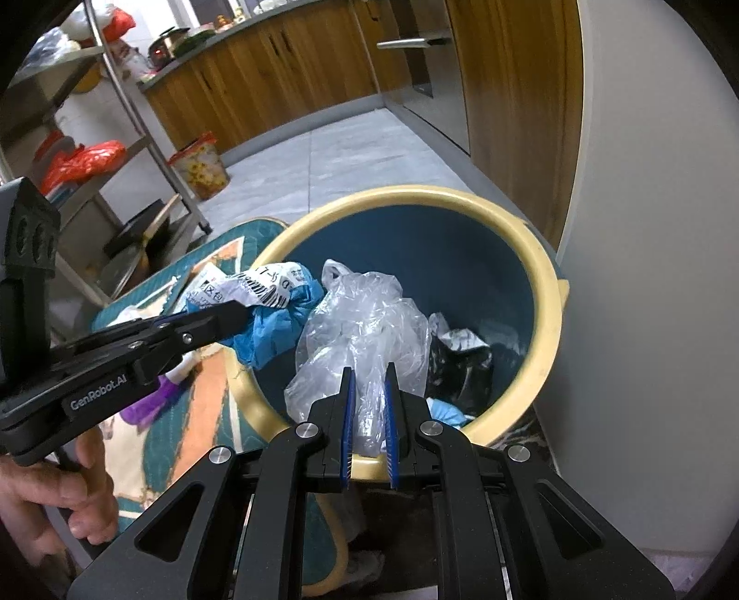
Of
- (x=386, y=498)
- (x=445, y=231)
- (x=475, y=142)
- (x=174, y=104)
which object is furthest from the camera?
(x=174, y=104)

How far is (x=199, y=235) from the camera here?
92.0 centimetres

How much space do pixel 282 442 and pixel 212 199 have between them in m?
1.407

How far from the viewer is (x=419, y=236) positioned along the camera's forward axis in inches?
11.27

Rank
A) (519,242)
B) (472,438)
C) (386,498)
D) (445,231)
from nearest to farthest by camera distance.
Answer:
(472,438) → (519,242) → (445,231) → (386,498)

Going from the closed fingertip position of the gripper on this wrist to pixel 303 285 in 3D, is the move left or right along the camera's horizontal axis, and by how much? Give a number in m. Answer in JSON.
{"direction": "left", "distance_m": 0.037}

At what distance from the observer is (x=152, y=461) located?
183mm

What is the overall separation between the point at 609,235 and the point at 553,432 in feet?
0.901

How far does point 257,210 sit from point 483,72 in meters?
0.822

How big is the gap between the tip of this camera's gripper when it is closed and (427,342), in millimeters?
34

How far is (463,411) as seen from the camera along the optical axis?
29.2 centimetres

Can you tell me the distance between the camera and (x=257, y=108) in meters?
1.177

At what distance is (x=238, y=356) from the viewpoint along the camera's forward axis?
0.470 feet

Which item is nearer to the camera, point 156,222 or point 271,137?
point 156,222

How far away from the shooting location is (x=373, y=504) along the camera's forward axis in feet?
1.053

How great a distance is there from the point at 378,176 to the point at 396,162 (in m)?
0.095

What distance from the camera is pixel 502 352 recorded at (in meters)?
0.280

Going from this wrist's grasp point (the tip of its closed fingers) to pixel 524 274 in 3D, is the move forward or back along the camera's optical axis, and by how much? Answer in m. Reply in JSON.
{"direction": "forward", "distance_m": 0.059}

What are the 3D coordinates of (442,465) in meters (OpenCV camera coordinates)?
(0.019, 0.042, 0.063)

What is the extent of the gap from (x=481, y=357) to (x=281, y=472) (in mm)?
296

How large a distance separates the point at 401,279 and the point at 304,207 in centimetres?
59.5

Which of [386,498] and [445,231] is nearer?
[445,231]

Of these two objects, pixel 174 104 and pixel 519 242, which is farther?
pixel 174 104

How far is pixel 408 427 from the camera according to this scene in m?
0.082

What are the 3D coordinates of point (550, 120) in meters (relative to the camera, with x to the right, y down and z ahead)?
(0.231, -0.235, 0.251)

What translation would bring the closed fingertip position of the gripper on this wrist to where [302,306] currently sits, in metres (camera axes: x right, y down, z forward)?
(-0.038, -0.035, 0.024)

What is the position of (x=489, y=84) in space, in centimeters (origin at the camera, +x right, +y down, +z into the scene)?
(20.0, -36.8, 33.7)
